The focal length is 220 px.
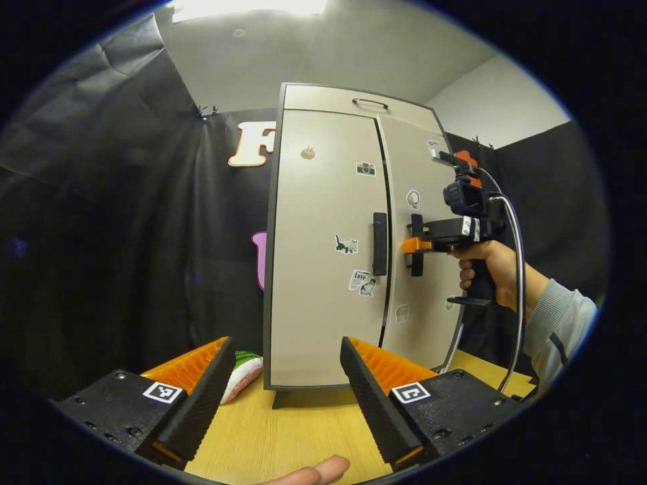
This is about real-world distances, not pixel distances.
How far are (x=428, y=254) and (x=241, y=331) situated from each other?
76.9 cm

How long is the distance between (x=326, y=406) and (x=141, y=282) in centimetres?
71.3

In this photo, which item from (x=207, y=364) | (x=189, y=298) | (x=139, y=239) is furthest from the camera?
(x=189, y=298)

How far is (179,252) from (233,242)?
0.228m

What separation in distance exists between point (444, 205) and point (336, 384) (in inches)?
22.92

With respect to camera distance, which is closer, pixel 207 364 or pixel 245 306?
pixel 207 364

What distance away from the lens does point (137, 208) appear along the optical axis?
1.410ft

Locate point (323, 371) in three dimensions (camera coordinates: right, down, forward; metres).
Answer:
(0.015, 0.349, 0.431)

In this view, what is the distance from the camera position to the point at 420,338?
464 millimetres

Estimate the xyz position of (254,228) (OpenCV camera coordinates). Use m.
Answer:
(-0.269, -0.062, 0.809)

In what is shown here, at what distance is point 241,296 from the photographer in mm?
789

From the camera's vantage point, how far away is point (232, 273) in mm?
783

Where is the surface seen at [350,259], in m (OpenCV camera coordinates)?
(0.056, 0.040, 0.442)

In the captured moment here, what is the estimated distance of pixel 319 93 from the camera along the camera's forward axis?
482 mm

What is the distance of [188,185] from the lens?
738 millimetres

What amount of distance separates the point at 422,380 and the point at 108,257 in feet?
2.007

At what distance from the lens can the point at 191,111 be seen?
0.639m

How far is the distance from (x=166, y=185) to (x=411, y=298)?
2.760ft

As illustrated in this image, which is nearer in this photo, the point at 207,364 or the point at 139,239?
the point at 207,364

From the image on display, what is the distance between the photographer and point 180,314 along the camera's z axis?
2.233 ft

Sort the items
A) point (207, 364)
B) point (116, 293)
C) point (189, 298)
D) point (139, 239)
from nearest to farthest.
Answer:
point (207, 364) → point (116, 293) → point (139, 239) → point (189, 298)

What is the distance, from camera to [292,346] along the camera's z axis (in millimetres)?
415

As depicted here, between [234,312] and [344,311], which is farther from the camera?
[234,312]
